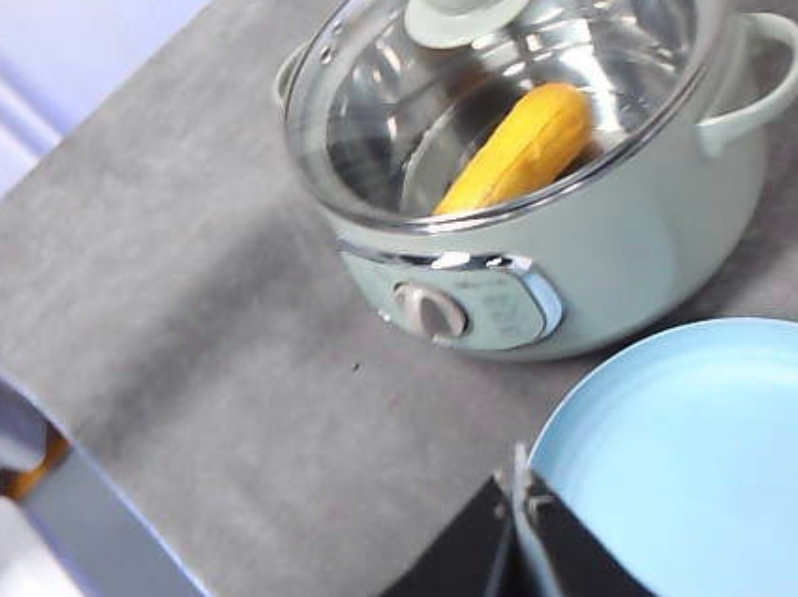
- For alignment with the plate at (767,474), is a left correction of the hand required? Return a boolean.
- False
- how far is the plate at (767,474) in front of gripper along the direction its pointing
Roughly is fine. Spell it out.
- Twenty-three centimetres
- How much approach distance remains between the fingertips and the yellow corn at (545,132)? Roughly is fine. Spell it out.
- Thirty-six centimetres
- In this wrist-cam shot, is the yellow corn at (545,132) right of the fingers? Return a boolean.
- True
